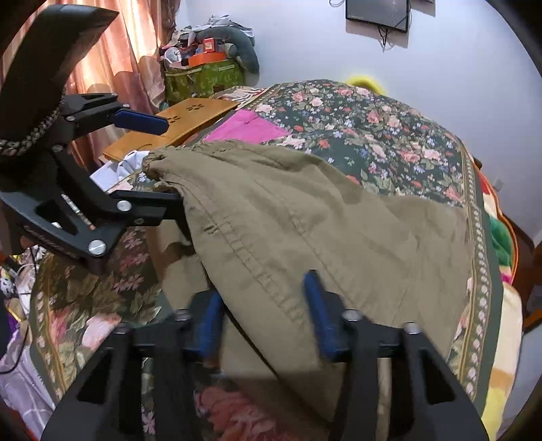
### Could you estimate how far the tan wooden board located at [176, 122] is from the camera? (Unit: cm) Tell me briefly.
Its depth is about 66.5 centimetres.

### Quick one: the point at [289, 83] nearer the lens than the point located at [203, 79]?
yes

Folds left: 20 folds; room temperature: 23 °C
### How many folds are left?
20 folds.

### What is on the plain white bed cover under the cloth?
The cover isn't plain white; it's dark with flowers.

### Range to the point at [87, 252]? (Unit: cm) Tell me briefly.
Close to 6.2 centimetres.

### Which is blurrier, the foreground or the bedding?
The foreground.

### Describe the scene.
An olive-coloured cloth is spread and partly lifted over a dark floral cover in a bright room. A black robotic arm part reaches in from the left, and blurred dark gripper parts show at the bottom. Behind are a pale wall, a curtain and a pile of items.

